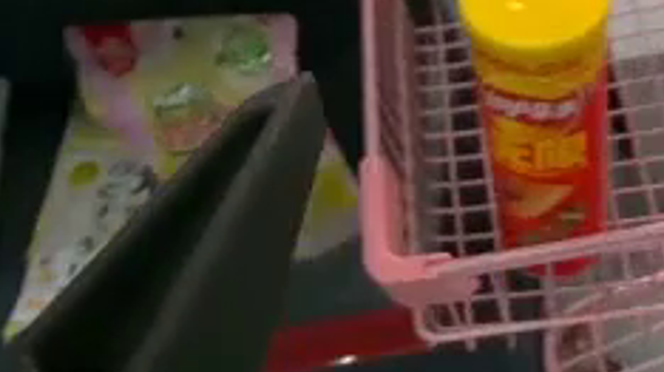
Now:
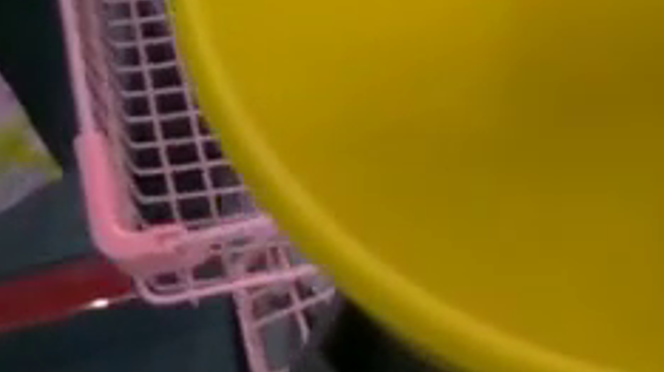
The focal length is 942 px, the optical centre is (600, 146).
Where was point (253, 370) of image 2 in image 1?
out of view
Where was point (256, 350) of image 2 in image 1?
out of view
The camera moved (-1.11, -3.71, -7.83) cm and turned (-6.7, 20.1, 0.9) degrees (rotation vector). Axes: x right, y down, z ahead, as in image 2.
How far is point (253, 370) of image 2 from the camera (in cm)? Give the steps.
In image 1: out of view, so can't triangulate
Depth by eye ~ 103.3 cm
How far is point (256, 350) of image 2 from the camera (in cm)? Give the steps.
In image 1: out of view, so can't triangulate
Depth by eye ~ 104.1 cm
